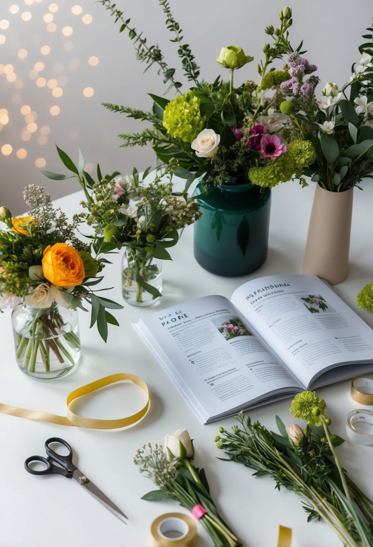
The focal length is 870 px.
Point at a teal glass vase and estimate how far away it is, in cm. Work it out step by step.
Position in the image: (231, 228)
Endpoints: (228, 276), (235, 180)
Size in pixels = sqrt((235 - 228)^2 + (276 - 180)^2) = 96 px
Physical size: about 18.3 cm
Distance = focal length * physical size / size in pixels = 870 * 18.3 / 96 = 165.8 cm
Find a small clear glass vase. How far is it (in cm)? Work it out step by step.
Position in the image: (46, 340)
Endpoints: (23, 303), (60, 376)
Size in pixels = sqrt((60 - 23)^2 + (376 - 303)^2) = 82 px
Physical size: about 13.5 cm
Distance = focal length * physical size / size in pixels = 870 * 13.5 / 82 = 143.2 cm
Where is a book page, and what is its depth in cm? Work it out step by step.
Position in the image: (214, 356)
Endpoints: (149, 316), (293, 392)
Size in pixels = sqrt((293 - 149)^2 + (392 - 316)^2) = 163 px
Physical size: about 28.1 cm
Distance = focal length * physical size / size in pixels = 870 * 28.1 / 163 = 150.0 cm
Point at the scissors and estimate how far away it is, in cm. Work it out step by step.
Position in the image: (68, 472)
Endpoints: (30, 455), (126, 517)
Size in pixels = sqrt((126 - 30)^2 + (517 - 455)^2) = 114 px
Physical size: about 17.3 cm
Distance = focal length * physical size / size in pixels = 870 * 17.3 / 114 = 132.0 cm
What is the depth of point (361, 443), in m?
1.36
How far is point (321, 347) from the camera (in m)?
1.50
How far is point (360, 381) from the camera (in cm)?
145.0
